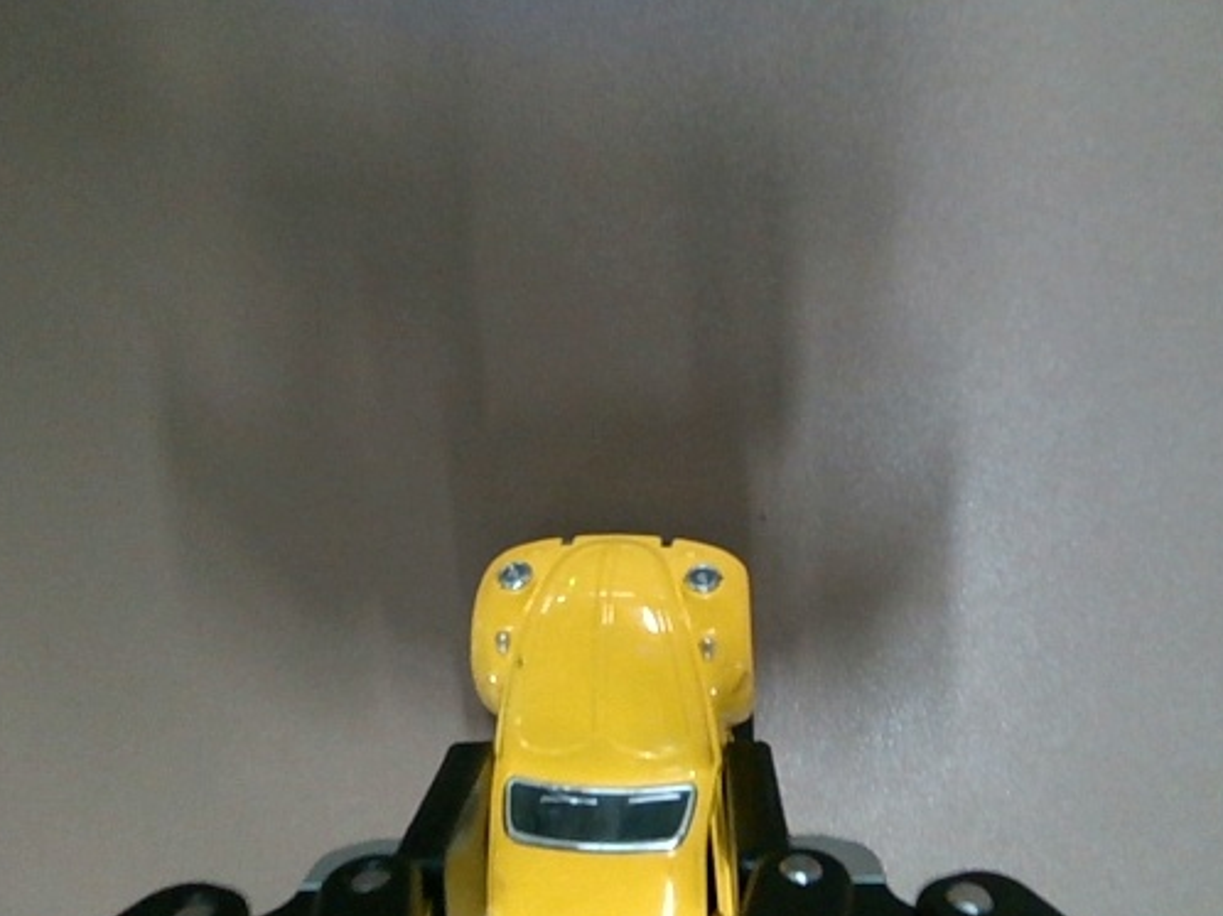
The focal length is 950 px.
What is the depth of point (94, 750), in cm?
18.5
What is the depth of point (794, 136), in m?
0.158
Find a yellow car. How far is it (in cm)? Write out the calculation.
Location: (610, 639)
Endpoints: (494, 780), (718, 780)
Size in pixels = 718 − 494 = 224 px
Real size ≈ 3.3 cm
Depth = focal length × real size ÷ size in pixels = 950 × 3.3 ÷ 224 = 14.0 cm
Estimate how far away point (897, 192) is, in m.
0.159
